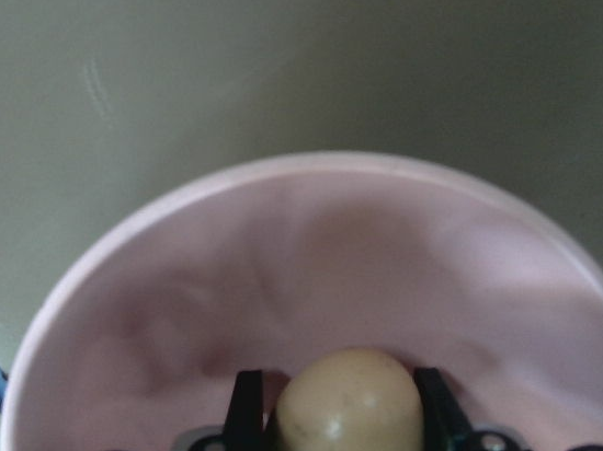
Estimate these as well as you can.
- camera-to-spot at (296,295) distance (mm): 173
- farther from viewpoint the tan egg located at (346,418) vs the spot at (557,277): spot at (557,277)
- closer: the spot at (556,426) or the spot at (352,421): spot at (352,421)
